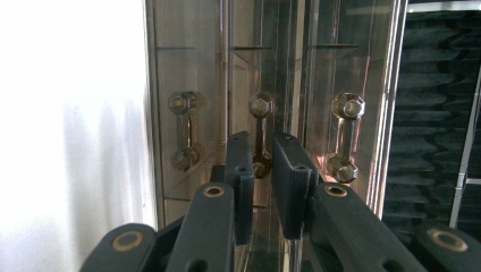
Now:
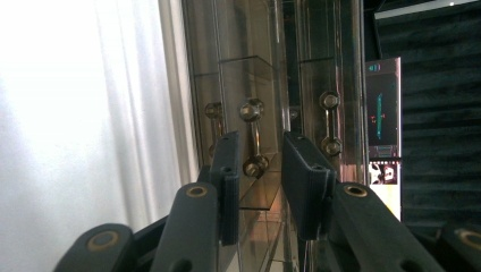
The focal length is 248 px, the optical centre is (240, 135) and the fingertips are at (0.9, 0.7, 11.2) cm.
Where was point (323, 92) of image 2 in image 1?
[342, 93]
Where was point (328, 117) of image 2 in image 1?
[341, 128]
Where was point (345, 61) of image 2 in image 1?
[374, 52]
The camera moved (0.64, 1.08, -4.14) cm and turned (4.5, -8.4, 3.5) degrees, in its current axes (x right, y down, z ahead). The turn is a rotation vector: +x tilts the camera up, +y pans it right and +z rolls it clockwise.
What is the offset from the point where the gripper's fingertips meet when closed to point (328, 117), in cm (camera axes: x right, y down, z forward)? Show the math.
Same point in image 1: (341, 128)
Lens distortion: small
With the camera's turn undone = (341, 128) rotated by (-4.5, 8.4, -3.5) degrees = (386, 140)
Disparity in x = 386 - 328 = 58 px
Pixels from centre = 386 - 240 = 146 px
Depth = (focal length * move right - pixels from centre * move ahead) / disparity = (248 * 0.64 - 146 * (-4.14)) / 58 = (158.72 - (-604.44)) / 58 = 763.16 / 58 = 13.2 cm
Right of the camera = (x - centre x) * depth / focal length = (328 - 240) * 13.2 / 248 = 4.7 cm
Down from the camera = (y - centre y) * depth / focal length = (117 - 135) * 13.2 / 248 = -1.0 cm
Offset = (right, down, depth) - fingertips = (4.7, -1.0, 13.2) - (0.9, 0.7, 11.2) = (3.8, -1.7, 2.0) cm
Between the fingers? no
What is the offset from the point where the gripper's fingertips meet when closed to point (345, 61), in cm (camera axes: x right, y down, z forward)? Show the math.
Same point in image 1: (374, 52)
Lens distortion: small
With the camera's turn undone = (374, 52) rotated by (-4.5, 8.4, -3.5) degrees = (416, 57)
Disparity in x = 416 - 345 = 71 px
Pixels from centre = 416 - 240 = 176 px
Depth = (focal length * move right - pixels from centre * move ahead) / disparity = (248 * 0.64 - 176 * (-4.14)) / 71 = (158.72 - (-728.64)) / 71 = 887.36 / 71 = 12.5 cm
Right of the camera = (x - centre x) * depth / focal length = (345 - 240) * 12.5 / 248 = 5.3 cm
Down from the camera = (y - centre y) * depth / focal length = (61 - 135) * 12.5 / 248 = -3.7 cm
Offset = (right, down, depth) - fingertips = (5.3, -3.7, 12.5) - (0.9, 0.7, 11.2) = (4.4, -4.4, 1.3) cm
Between the fingers? no
